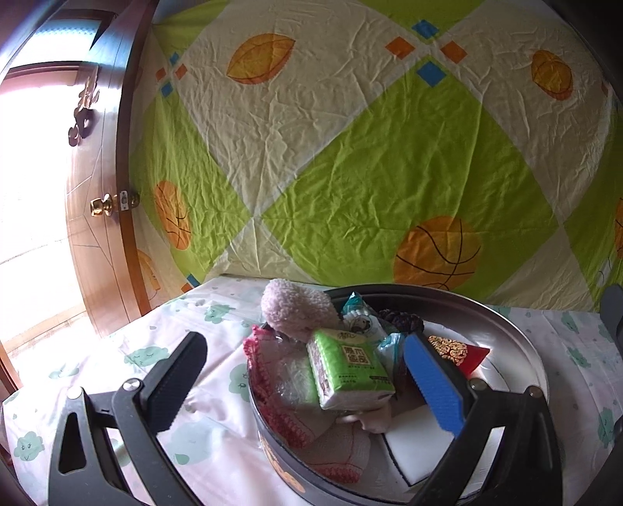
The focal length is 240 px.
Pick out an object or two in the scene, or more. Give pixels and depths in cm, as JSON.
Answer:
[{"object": "dark purple scrunchie", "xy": [401, 319], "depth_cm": 24.6}, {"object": "wooden door", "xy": [105, 234], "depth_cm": 54.6}, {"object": "fluffy pink sock", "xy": [296, 308], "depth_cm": 19.0}, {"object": "green tissue pack", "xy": [347, 370], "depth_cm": 14.6}]

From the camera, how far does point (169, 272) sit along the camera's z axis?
62.4 cm

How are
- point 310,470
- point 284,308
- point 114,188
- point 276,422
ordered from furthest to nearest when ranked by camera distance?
1. point 114,188
2. point 284,308
3. point 276,422
4. point 310,470

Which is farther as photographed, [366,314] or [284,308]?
[366,314]

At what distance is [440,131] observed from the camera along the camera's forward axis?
0.861 ft

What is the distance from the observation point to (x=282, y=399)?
0.15m

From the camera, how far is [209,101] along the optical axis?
0.37m

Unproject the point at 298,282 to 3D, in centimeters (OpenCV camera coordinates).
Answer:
(-1.1, 3.2, 46.1)

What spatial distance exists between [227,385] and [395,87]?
0.45 meters

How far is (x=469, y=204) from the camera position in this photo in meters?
0.28

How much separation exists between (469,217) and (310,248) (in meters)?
0.27

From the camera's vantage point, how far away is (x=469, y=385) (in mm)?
62

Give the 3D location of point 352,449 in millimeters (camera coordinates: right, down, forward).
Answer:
(34, 129, 129)

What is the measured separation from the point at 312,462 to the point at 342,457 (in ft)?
0.07

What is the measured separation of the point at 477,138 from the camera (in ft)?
0.79

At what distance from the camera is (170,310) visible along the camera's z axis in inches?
14.61

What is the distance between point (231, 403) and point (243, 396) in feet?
0.05

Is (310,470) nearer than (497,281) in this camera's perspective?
Yes
